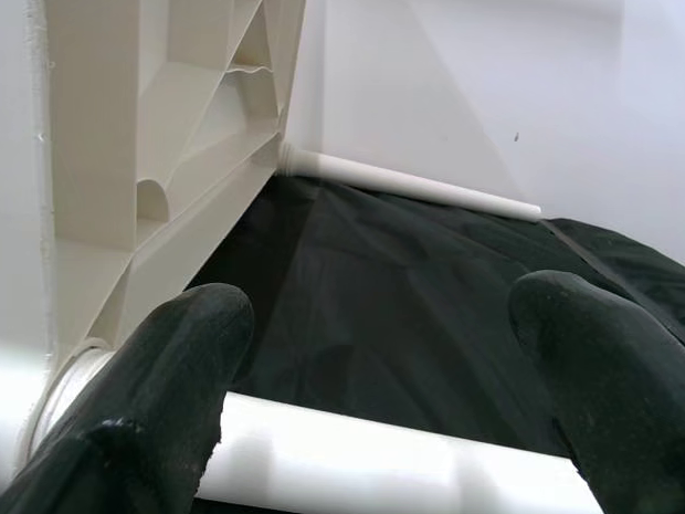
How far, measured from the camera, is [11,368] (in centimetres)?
14.2

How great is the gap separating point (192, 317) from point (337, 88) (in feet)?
1.984

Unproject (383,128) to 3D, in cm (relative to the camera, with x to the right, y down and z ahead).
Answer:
(5.9, -18.7, 64.4)

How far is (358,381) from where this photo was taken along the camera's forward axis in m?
0.226

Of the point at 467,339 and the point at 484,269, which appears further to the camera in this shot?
the point at 484,269

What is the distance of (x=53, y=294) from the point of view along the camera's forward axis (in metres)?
0.142

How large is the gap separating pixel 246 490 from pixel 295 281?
0.554 ft

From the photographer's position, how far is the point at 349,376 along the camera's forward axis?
22.8 centimetres

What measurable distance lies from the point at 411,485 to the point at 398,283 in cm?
18.6

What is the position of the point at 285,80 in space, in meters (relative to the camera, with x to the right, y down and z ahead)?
(-0.065, -0.199, 0.496)

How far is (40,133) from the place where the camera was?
0.401 feet

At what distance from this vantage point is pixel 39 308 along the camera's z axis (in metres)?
0.141

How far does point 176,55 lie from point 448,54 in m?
0.454

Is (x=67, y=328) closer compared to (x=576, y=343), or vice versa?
(x=576, y=343)

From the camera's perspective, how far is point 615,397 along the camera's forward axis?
0.221 feet

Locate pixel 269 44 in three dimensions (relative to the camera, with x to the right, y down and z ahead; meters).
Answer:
(-0.066, -0.190, 0.394)

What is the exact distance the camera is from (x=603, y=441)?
0.232ft

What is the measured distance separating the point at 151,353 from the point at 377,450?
122 millimetres

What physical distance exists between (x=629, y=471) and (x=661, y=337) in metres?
0.020

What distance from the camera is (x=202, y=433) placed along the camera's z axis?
0.076 meters

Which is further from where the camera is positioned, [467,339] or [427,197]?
[427,197]

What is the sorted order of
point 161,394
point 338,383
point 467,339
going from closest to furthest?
point 161,394 → point 338,383 → point 467,339

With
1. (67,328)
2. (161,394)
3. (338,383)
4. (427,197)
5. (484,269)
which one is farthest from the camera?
(427,197)
